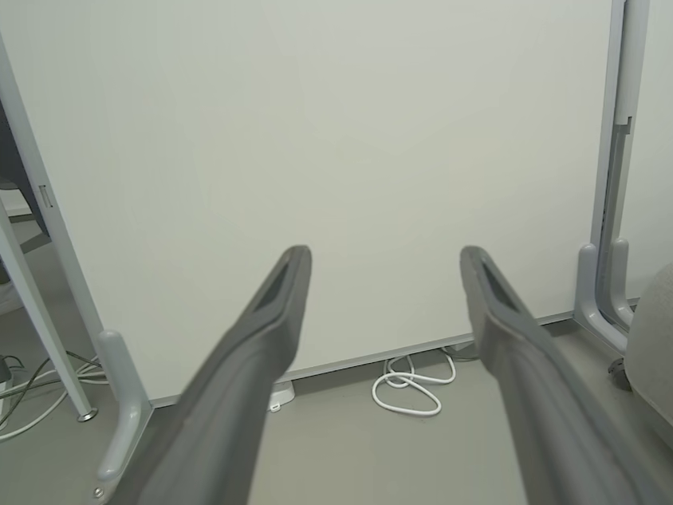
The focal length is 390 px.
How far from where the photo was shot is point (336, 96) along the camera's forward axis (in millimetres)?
622

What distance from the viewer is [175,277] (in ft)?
2.386

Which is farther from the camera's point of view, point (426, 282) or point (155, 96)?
point (426, 282)

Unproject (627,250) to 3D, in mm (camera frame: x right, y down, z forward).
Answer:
(646, -2, 773)

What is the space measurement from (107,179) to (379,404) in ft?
2.074

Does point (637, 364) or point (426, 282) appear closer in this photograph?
point (637, 364)

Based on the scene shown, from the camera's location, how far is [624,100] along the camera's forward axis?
2.137 feet

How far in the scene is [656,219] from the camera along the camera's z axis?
0.755m

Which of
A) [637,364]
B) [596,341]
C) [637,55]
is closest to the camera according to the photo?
[637,364]

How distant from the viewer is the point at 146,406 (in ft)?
2.668

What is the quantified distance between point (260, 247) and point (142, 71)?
1.056 ft

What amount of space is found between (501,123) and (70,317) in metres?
1.439

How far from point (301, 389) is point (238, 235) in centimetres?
38.8

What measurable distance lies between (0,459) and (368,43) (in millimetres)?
1061

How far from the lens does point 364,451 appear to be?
713 millimetres

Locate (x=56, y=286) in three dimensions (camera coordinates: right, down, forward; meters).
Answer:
(-1.023, 0.124, 1.576)

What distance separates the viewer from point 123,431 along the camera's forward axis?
756 mm

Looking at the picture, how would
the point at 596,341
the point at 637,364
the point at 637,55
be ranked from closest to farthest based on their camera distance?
the point at 637,364 → the point at 637,55 → the point at 596,341

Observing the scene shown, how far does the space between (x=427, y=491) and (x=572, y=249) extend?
1.808 ft

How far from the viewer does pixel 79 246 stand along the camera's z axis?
695mm

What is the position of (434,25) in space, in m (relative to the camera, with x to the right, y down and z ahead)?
(0.155, -0.366, 0.586)

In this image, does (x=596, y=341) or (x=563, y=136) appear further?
(x=596, y=341)

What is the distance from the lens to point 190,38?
1.905 ft
